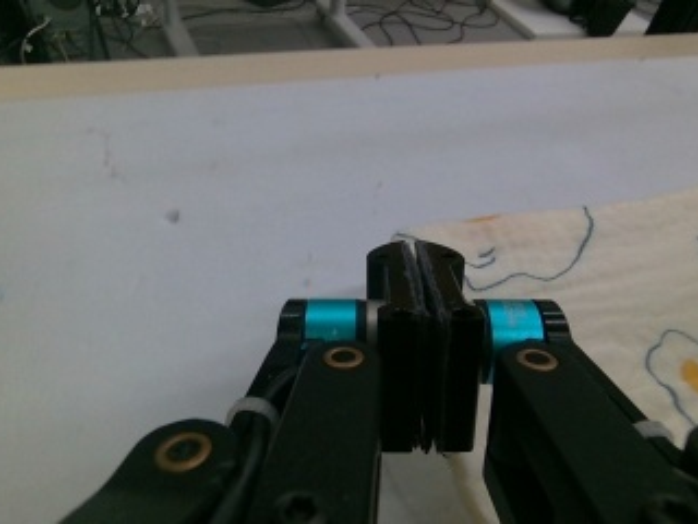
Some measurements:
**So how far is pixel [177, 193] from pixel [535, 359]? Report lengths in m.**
About 0.160 m, straight-line.

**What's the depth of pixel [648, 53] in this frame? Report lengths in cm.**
That's 34.0 cm.

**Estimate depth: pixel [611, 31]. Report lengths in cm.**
The depth is 192.9 cm.

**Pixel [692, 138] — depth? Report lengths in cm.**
Somewhere near 25.9 cm.

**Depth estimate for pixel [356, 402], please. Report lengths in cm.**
Approximately 6.1 cm.

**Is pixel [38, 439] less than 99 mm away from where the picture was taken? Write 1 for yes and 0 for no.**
0

